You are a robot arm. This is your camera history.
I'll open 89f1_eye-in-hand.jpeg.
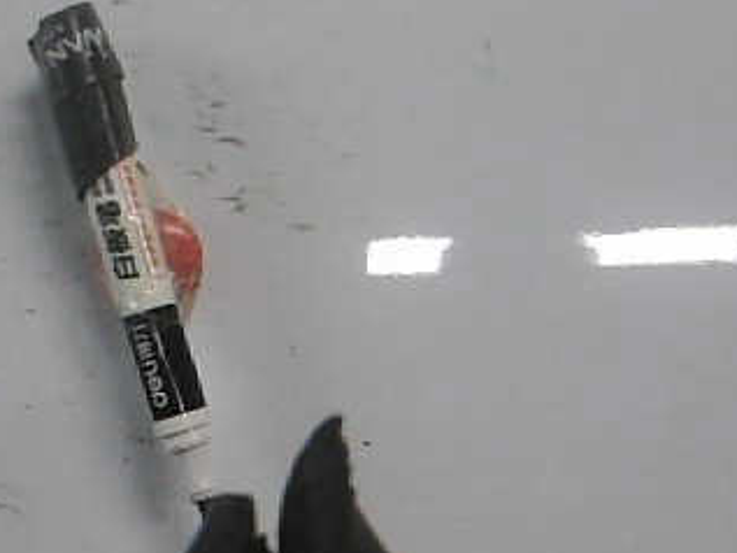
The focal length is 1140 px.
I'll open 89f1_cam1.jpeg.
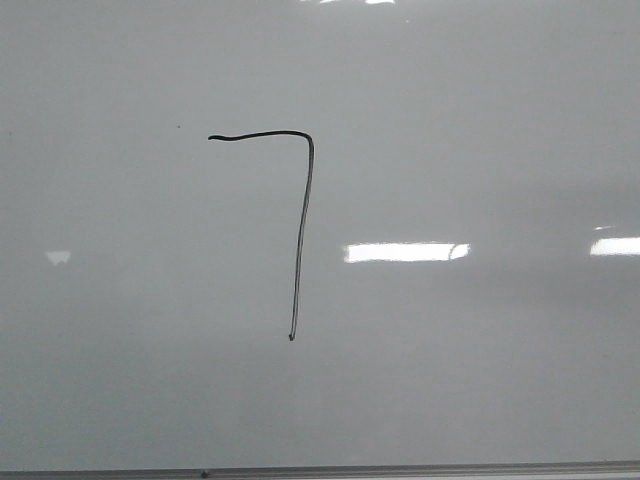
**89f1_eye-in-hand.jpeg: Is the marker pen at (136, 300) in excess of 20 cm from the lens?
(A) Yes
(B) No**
A

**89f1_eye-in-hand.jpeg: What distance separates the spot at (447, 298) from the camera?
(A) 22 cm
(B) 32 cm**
B

